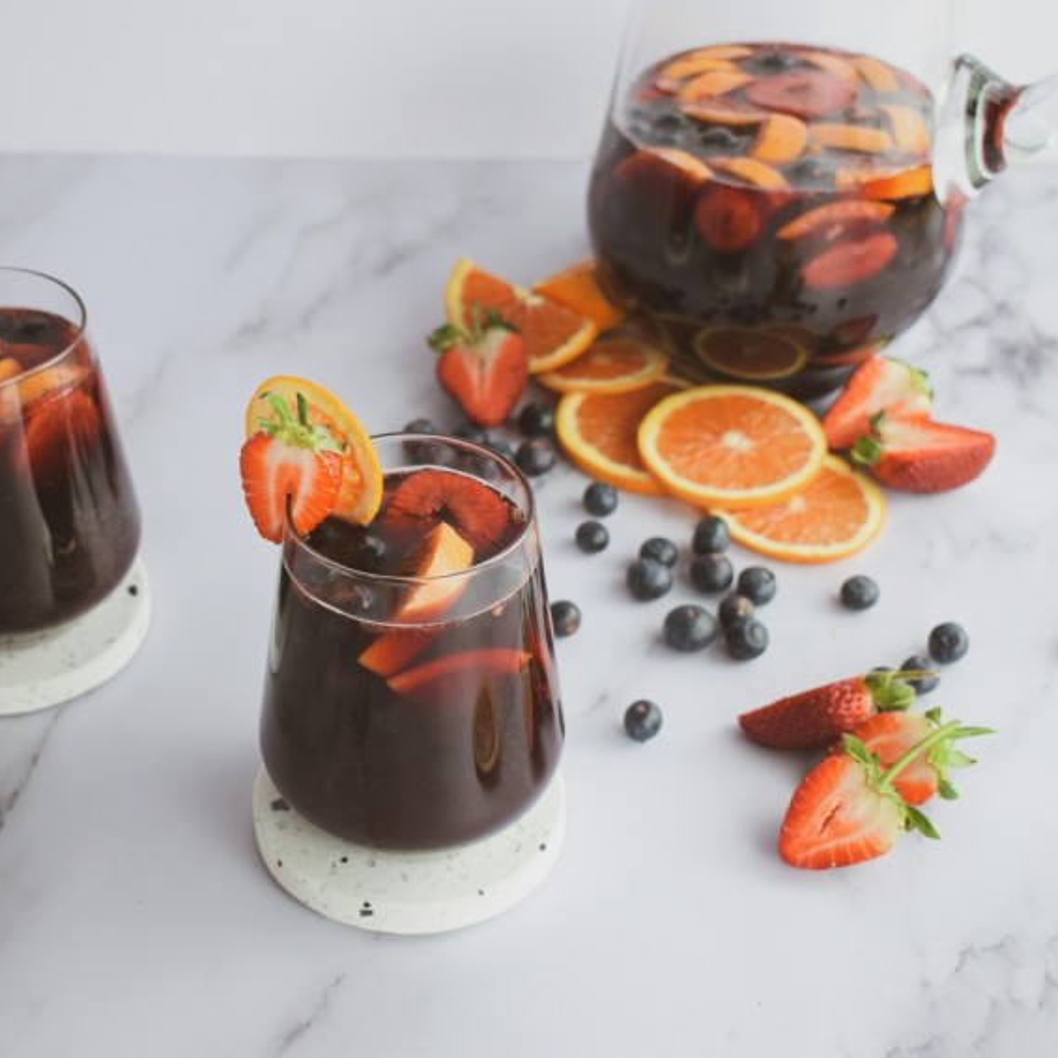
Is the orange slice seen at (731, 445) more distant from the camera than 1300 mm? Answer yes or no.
No
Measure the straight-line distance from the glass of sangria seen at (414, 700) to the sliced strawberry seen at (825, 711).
160 mm
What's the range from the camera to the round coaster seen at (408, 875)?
765 mm
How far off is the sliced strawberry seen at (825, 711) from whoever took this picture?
803 mm
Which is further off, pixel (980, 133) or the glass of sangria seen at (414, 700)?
Pixel (980, 133)
